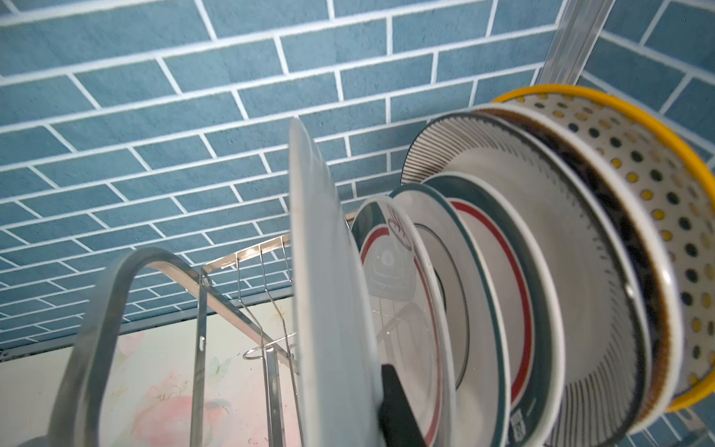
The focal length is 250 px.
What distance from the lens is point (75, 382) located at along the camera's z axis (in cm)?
11.7

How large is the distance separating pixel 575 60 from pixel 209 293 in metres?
0.509

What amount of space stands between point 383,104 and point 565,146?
262 mm

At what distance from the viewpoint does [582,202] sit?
0.342 feet

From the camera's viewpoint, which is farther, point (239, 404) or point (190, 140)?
point (239, 404)

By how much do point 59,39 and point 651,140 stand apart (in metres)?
0.457

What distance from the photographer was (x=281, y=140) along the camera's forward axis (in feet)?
1.181

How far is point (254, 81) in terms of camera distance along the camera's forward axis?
1.001 ft

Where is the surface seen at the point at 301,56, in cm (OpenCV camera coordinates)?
(-6.5, -17.8, 29.6)

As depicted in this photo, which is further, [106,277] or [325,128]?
[325,128]

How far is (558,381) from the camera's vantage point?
107 millimetres

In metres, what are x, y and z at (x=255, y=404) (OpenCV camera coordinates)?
(-0.191, 0.316, 0.466)

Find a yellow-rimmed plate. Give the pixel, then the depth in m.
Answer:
(651, 200), 0.106 m

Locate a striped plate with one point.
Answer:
(606, 309)

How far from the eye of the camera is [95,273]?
47.1 cm

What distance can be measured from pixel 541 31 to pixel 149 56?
0.456 m

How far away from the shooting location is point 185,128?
0.326 m

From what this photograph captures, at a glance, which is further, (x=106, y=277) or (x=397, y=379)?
(x=106, y=277)

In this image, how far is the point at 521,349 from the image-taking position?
0.425 ft
